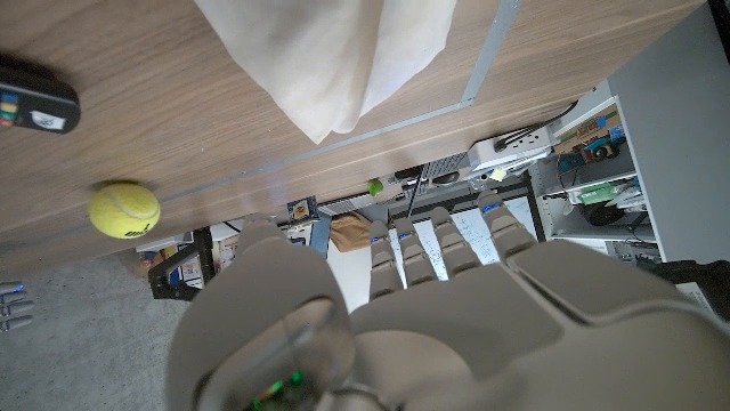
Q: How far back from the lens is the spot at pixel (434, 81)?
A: 268 mm
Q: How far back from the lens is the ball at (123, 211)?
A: 302 mm
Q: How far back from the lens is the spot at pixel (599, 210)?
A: 1726 mm
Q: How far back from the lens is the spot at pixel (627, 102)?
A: 1149 mm
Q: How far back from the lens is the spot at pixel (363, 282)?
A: 2375 mm
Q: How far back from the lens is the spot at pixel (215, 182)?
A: 399 mm
